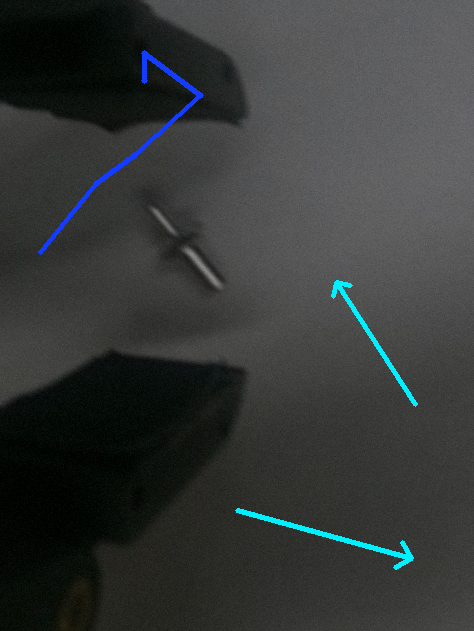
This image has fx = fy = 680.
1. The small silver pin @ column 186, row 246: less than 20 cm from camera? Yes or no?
yes
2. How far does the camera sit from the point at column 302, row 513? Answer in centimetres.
About 12.4 cm.
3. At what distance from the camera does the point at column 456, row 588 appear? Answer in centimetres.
It's 12.6 cm away.
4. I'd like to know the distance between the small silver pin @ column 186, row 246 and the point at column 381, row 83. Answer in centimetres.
They're about 4.3 cm apart.
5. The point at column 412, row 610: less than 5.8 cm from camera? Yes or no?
no
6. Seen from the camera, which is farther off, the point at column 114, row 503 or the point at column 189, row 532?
The point at column 189, row 532 lies farther out.
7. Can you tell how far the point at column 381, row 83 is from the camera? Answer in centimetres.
About 11.0 cm.
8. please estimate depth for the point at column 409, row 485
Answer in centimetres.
Estimated at 12.3 cm.
